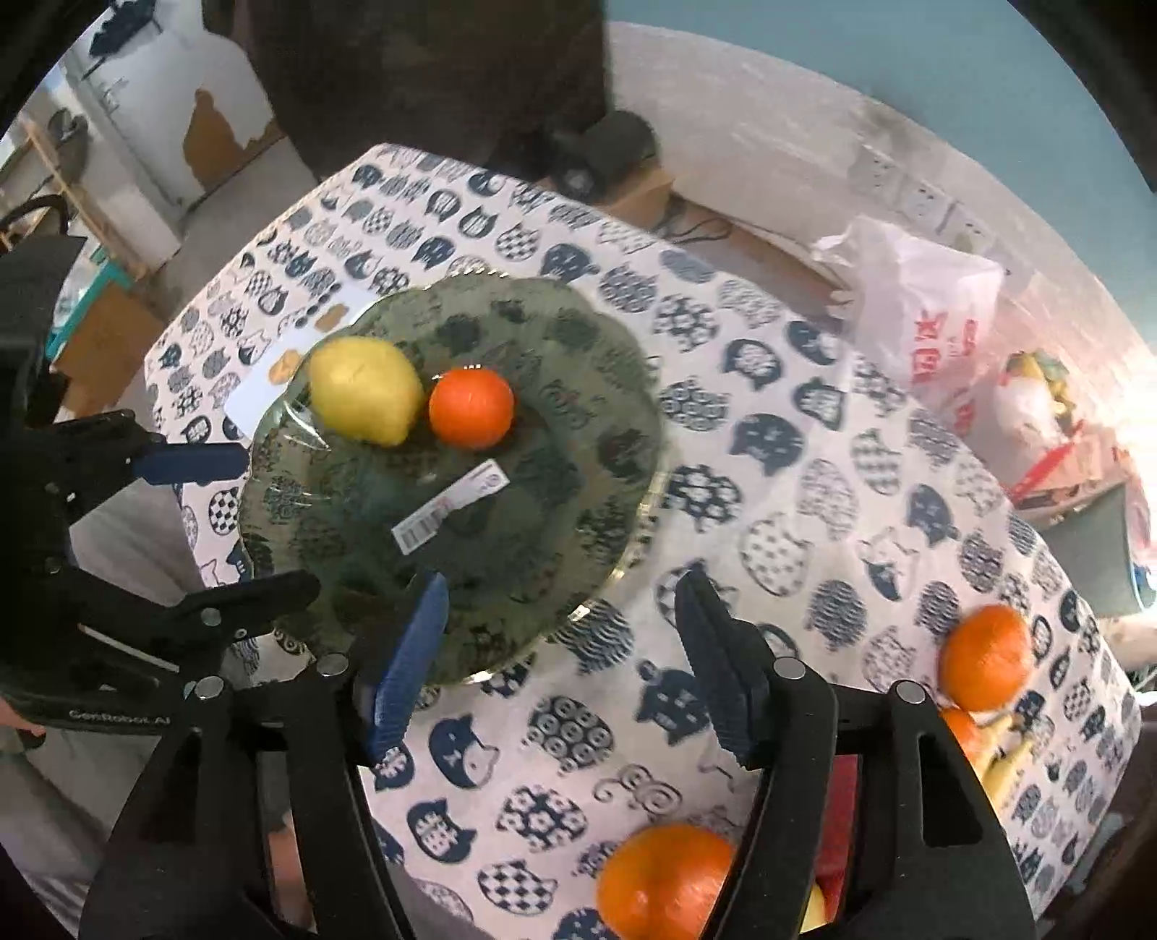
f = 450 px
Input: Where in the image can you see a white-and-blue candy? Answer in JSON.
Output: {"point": null}
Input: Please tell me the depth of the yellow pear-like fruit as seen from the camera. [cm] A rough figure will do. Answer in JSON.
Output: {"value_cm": 23}
